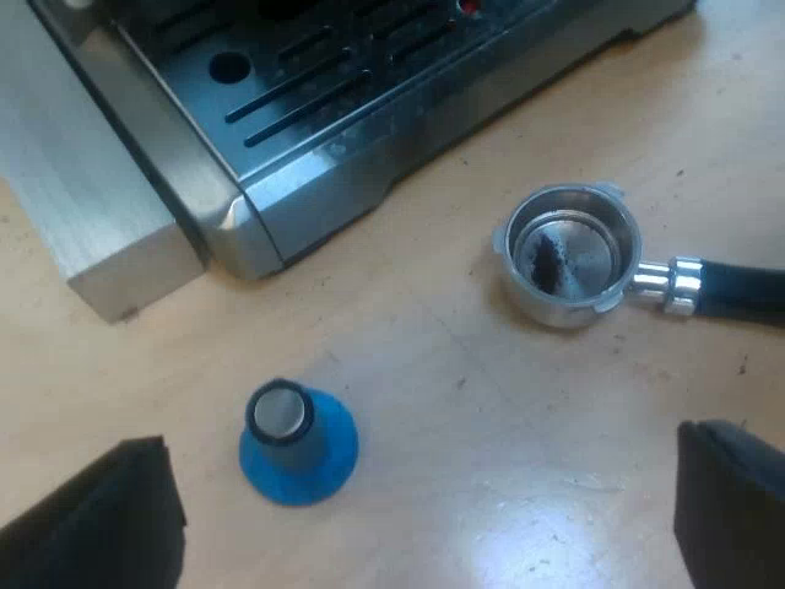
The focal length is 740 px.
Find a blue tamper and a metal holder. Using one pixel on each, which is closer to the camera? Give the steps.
Blue tamper: pixel (296, 442), depth ≈ 26.1 cm
Metal holder: pixel (572, 254), depth ≈ 34.0 cm
Comparison: 26.1 < 34.0
Answer: blue tamper
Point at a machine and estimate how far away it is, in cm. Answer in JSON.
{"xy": [319, 160], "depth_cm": 32.0}
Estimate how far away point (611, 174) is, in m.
0.380
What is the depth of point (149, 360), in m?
0.342
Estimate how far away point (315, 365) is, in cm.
34.2
